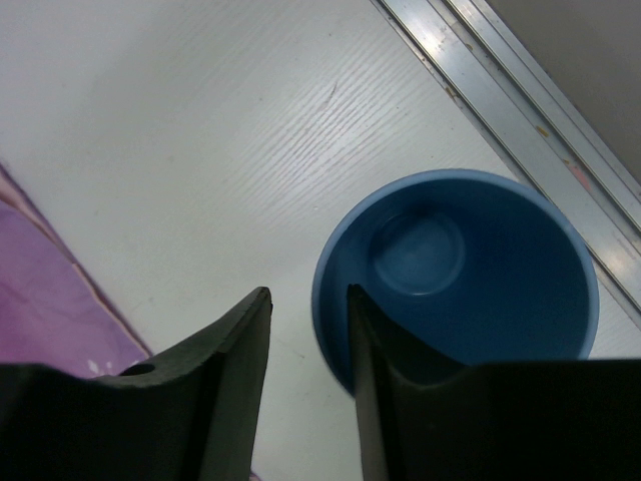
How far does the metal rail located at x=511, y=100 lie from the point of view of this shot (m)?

roughly 0.240 m

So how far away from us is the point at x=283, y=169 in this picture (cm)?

roughly 25.7 cm

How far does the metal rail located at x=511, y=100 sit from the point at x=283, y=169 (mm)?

roughly 147 mm

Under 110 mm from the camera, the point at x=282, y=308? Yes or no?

no

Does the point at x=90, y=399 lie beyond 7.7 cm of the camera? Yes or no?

no

